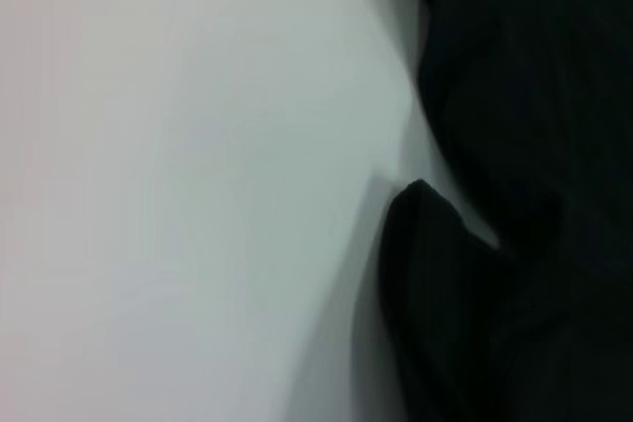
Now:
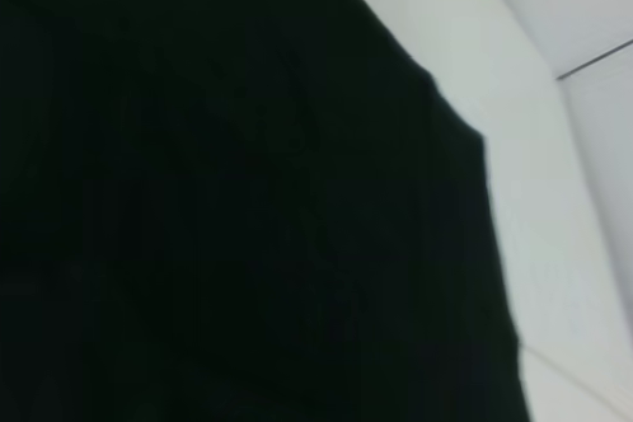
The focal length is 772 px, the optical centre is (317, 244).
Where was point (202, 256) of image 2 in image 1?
[602, 157]
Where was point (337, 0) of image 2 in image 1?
out of view
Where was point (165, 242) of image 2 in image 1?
[571, 141]
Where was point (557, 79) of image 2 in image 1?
out of view
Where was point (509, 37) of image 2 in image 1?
out of view
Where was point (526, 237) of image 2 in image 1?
out of view
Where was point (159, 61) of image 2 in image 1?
out of view
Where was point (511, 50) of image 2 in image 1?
out of view
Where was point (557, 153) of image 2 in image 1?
out of view
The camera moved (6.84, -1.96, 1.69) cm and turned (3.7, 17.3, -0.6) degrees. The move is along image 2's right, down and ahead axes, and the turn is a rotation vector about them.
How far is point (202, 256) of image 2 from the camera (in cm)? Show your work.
Same point in image 1: (602, 157)
Lens distortion: small
Without the rotation = (602, 157) rotated by (-3.7, -17.3, 0.6) degrees = (357, 213)
Shift in x = 357 - 202 = 155 px
Pixels from centre = 357 - 317 = 40 px
Depth = (focal length * move right - pixels from centre * move ahead) / shift = (772 * 6.84 - 40 * 1.69) / 155 = (5280.48 - 67.6) / 155 = 5212.88 / 155 = 33.6 cm
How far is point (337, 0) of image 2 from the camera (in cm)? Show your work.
Same point in image 1: out of view, so can't triangulate
Depth by eye ≈ 60.4 cm
